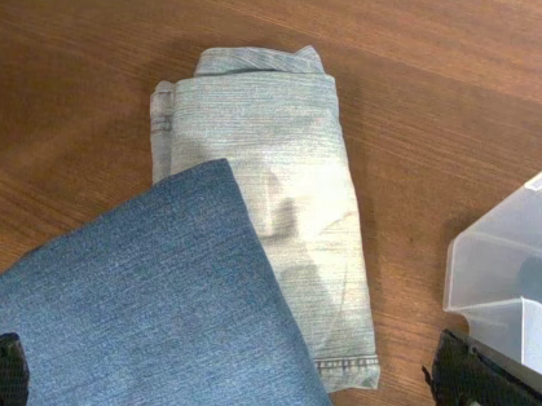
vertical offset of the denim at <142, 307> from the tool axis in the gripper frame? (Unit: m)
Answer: It's 0.078m down in the gripper's frame.
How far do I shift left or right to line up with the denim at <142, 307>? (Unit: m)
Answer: Something like 0.049m left.
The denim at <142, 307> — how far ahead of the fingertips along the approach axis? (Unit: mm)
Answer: Approx. 112mm.
